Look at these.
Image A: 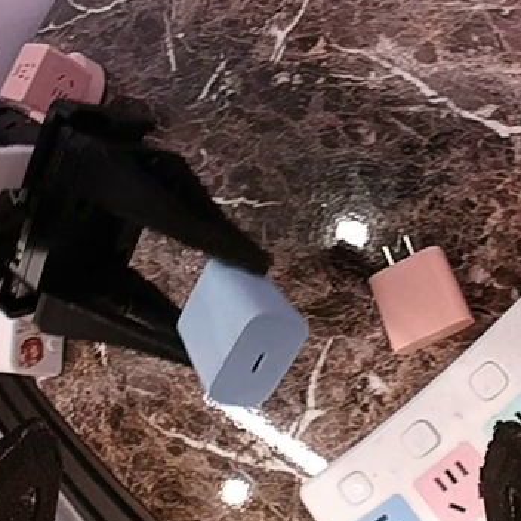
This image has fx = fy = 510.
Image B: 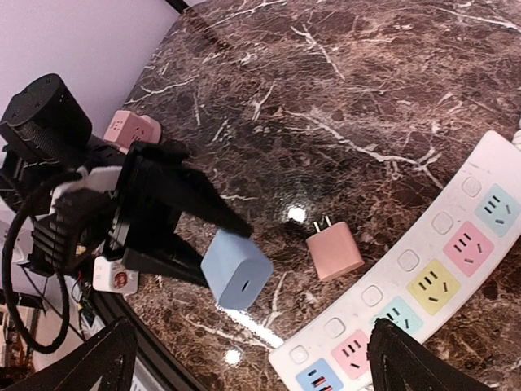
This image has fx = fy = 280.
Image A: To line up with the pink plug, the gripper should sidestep left.
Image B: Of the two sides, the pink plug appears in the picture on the left.
